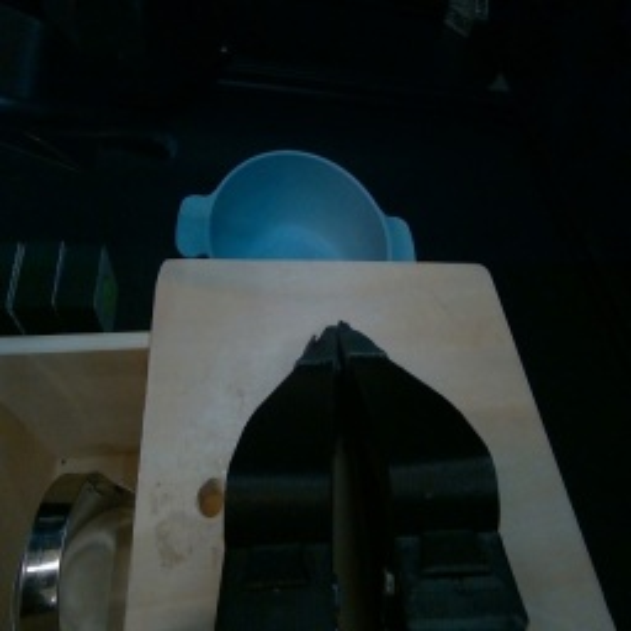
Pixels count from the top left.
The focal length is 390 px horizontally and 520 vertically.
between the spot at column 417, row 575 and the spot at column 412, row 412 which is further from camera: spot at column 412, row 412
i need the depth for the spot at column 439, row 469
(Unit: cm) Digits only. 7.2
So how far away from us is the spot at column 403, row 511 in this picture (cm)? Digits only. 7.1
